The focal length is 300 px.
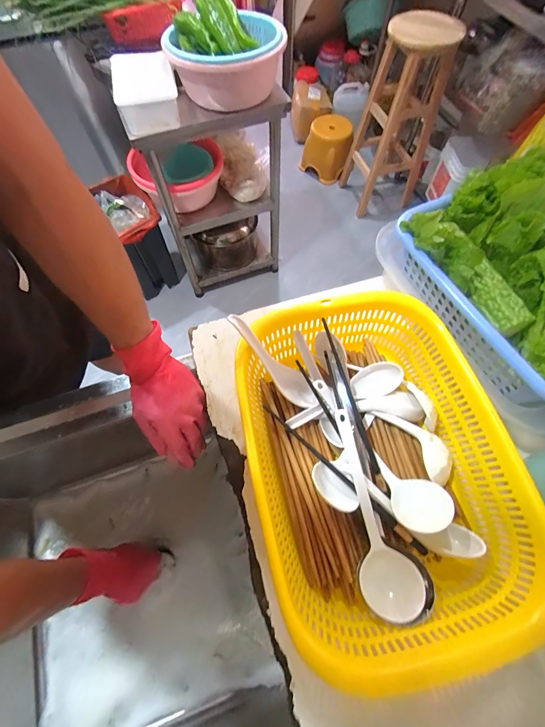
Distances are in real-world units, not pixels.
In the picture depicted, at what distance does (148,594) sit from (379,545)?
50.3cm

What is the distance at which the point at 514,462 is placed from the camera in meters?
0.305

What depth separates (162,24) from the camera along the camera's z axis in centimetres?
87.3

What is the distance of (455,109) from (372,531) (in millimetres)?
1845

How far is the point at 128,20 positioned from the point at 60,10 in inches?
6.84

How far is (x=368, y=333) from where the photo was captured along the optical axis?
43.7 cm

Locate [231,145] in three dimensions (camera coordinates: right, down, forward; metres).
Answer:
(-0.148, -0.786, 1.088)

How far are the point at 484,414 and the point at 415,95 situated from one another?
5.655ft

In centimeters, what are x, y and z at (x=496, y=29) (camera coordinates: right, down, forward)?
(86.4, -129.1, 116.4)

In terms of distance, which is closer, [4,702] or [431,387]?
[431,387]

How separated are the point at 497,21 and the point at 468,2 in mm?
186

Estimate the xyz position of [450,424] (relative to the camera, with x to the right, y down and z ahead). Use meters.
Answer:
(0.221, 0.076, 0.374)

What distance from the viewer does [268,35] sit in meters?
0.808

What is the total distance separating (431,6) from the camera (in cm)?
115.7

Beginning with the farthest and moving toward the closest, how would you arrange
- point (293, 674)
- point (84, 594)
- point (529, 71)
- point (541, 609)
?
point (529, 71) → point (84, 594) → point (293, 674) → point (541, 609)

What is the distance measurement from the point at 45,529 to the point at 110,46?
1.281 metres

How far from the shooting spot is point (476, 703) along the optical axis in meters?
0.311

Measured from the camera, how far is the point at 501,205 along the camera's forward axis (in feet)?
1.309

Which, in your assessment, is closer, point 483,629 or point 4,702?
point 483,629

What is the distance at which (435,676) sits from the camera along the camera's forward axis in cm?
23.9

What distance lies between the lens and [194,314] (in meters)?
1.445

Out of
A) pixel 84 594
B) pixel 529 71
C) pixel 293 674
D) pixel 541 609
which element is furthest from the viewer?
pixel 529 71

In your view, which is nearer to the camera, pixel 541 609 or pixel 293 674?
pixel 541 609
